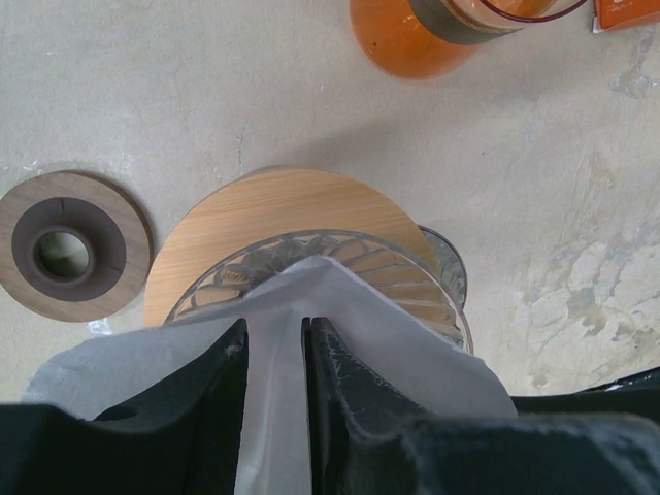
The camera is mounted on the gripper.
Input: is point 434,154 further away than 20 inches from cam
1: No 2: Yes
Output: 1: No
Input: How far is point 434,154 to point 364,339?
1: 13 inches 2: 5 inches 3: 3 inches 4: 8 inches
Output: 4: 8 inches
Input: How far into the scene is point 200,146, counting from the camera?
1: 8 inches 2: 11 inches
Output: 2: 11 inches
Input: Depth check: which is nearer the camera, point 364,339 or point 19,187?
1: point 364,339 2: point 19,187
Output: 1: point 364,339
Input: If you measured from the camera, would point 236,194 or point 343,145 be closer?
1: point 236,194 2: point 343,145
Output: 1: point 236,194
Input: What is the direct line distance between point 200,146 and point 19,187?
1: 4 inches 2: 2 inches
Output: 1: 4 inches
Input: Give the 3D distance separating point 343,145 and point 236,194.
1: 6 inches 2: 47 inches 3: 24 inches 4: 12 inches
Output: 1: 6 inches
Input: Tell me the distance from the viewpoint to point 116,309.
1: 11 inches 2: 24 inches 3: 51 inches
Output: 1: 11 inches
